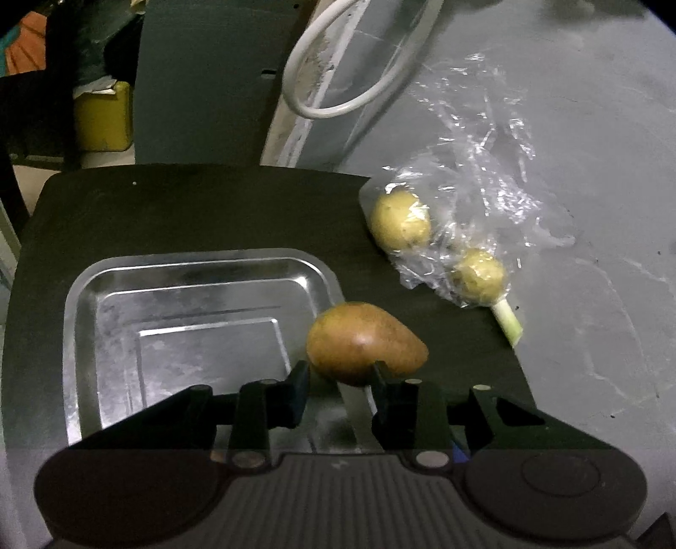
Which of these is closer to the viewer: the spot at pixel 279,333 or the spot at pixel 372,222?

The spot at pixel 279,333

Which of the two, the spot at pixel 564,300 or the spot at pixel 380,40, is further from the camera?

The spot at pixel 380,40

I'd like the distance from the camera to the spot at pixel 208,277. (in centimeters) No need to be exact.

21 centimetres

Estimate the real-world distance between the spot at pixel 279,333 and the spot at pixel 455,174. (in centimeters) No need to be exact.

20 centimetres

Which is closest to the camera between the spot at pixel 349,447 and the spot at pixel 455,174?

The spot at pixel 349,447

What's the spatial distance between the spot at pixel 564,300 and the spot at pixel 380,40? (in centimeters) No need to be exact.

48 centimetres

